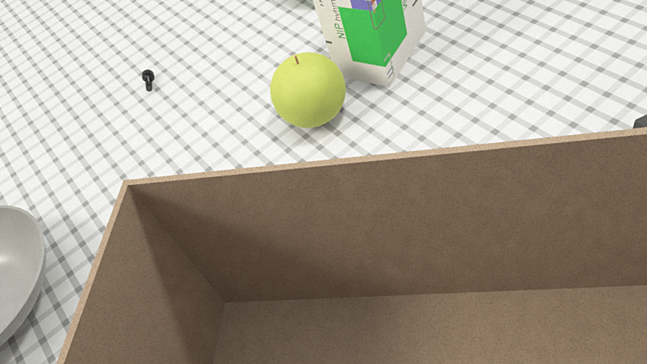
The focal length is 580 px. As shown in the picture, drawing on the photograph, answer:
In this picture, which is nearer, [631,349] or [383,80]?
[631,349]

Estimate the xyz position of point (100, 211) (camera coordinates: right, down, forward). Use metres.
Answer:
(-0.233, 0.031, 0.610)

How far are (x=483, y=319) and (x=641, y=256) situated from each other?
116mm

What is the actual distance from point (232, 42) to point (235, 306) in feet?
1.224

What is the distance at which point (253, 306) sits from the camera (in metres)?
0.491

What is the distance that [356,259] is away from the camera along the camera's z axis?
16.73 inches

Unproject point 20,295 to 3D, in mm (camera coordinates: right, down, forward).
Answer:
(-291, 109, 561)

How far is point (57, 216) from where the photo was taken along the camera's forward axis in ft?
2.043

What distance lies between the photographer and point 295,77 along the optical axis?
558 millimetres

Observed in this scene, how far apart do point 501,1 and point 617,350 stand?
0.409 meters

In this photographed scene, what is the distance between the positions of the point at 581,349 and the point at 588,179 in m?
0.140

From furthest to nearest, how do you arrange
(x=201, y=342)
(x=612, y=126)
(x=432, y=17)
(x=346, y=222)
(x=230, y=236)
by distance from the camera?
(x=432, y=17) > (x=612, y=126) > (x=201, y=342) > (x=230, y=236) > (x=346, y=222)

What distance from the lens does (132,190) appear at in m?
0.378

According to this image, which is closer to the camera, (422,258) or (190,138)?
(422,258)

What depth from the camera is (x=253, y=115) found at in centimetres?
64.4

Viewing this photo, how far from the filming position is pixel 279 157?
1.949ft

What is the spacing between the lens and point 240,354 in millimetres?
466
